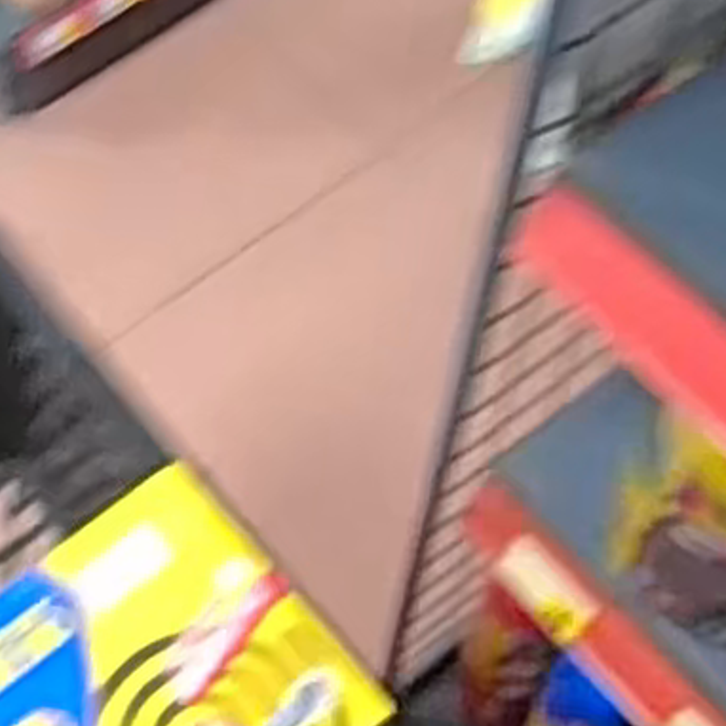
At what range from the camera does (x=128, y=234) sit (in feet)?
5.54

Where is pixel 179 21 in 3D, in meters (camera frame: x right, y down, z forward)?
(-0.227, -0.423, 1.668)

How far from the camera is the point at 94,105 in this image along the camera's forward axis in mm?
1653

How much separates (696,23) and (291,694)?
0.34 metres

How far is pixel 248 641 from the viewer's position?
54.1 cm

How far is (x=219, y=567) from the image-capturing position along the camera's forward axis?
552 mm

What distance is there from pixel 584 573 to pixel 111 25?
3.305 ft

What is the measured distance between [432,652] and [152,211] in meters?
0.78

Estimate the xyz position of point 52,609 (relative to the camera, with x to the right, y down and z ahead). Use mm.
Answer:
(-121, 94, 545)

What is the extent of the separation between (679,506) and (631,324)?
0.510 ft

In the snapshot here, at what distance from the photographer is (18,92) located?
5.234ft

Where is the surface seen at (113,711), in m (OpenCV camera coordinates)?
(-0.093, 0.127, 0.527)

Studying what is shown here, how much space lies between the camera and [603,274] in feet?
2.04

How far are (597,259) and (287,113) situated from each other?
1177 millimetres

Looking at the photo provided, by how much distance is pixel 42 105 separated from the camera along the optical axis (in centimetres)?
161.3

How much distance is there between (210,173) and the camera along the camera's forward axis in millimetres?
1723

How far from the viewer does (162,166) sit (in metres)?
1.70
